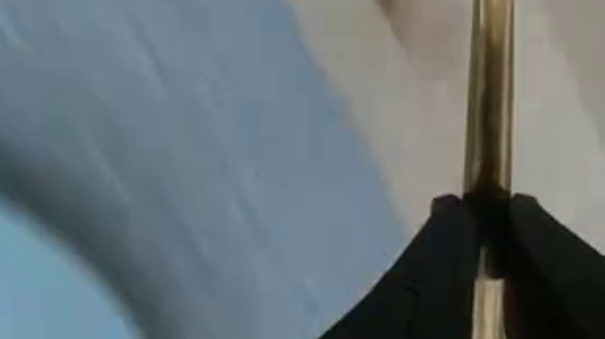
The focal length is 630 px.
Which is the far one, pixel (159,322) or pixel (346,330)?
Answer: pixel (159,322)
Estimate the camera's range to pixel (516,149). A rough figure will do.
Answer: approximately 201 millimeters
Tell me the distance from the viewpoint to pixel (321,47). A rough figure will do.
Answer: approximately 190 millimeters
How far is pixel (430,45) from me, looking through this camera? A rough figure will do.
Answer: approximately 189 millimeters
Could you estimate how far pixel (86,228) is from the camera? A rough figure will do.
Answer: approximately 214 millimeters
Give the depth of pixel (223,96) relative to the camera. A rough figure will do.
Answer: approximately 197 millimeters
